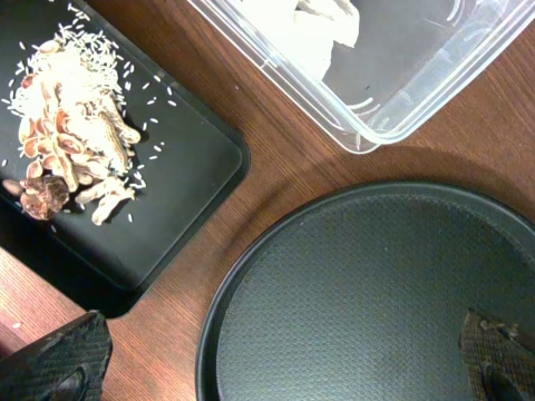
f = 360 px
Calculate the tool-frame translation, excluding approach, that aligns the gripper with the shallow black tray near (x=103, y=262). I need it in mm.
166 to the left; 118 down
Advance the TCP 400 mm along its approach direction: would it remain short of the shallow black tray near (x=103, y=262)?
No.
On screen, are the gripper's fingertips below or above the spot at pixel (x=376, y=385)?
Above.
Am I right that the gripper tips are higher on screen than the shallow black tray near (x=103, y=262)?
No.
